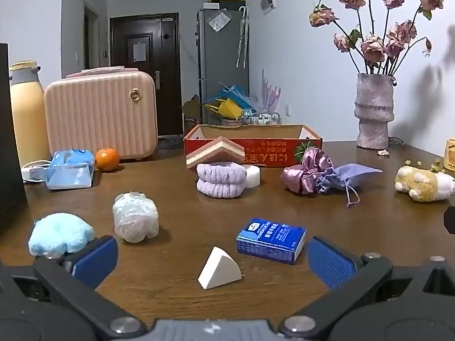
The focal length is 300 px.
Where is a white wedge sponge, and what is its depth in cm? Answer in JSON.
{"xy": [218, 268], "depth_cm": 29.5}
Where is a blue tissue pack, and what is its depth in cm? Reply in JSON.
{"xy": [271, 240], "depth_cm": 34.0}
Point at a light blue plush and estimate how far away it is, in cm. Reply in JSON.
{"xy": [60, 234], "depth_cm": 34.7}
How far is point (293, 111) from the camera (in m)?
2.141
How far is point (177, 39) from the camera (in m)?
4.748
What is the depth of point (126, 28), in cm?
456.8
